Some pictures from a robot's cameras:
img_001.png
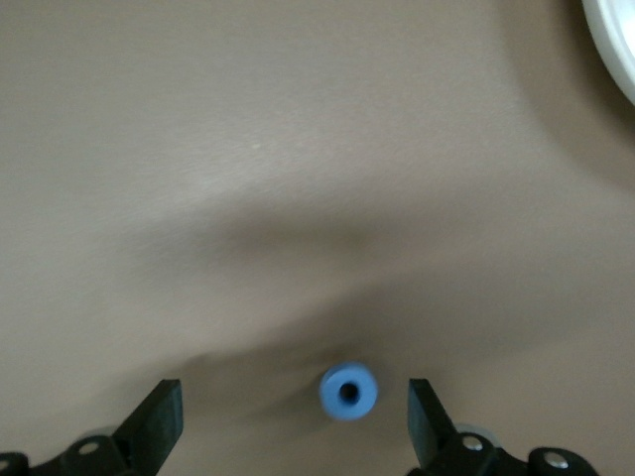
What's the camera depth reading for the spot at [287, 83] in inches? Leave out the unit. 6.6
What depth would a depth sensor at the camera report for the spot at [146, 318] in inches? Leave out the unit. 6.7
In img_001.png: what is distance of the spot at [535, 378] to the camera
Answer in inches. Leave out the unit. 7.5
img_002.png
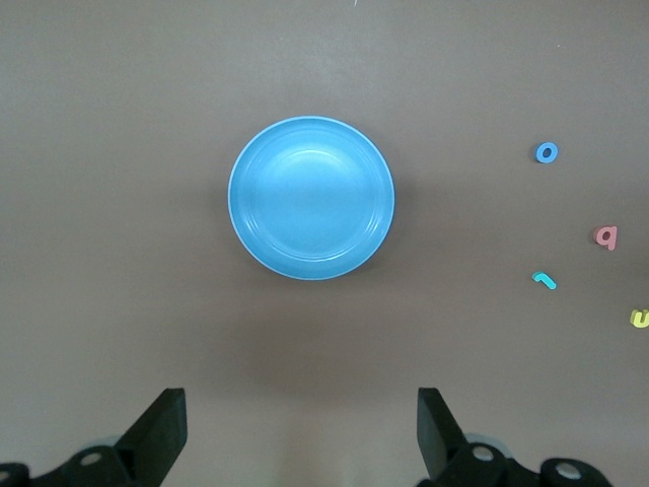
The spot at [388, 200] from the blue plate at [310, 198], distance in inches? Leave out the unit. 3.8
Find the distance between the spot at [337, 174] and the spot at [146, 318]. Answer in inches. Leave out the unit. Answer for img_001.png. 4.2
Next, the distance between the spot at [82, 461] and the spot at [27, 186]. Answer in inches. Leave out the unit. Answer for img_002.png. 20.2
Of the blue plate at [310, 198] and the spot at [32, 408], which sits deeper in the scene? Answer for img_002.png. spot at [32, 408]
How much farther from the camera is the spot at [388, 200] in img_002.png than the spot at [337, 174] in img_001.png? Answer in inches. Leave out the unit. 11.7
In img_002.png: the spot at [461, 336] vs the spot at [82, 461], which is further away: spot at [461, 336]
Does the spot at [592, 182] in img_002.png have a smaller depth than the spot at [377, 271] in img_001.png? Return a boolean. False
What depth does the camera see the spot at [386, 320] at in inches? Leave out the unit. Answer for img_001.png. 7.1
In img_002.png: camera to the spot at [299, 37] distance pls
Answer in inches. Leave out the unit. 17.2
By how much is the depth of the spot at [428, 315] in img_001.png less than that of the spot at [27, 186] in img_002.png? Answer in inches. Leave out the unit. 11.9
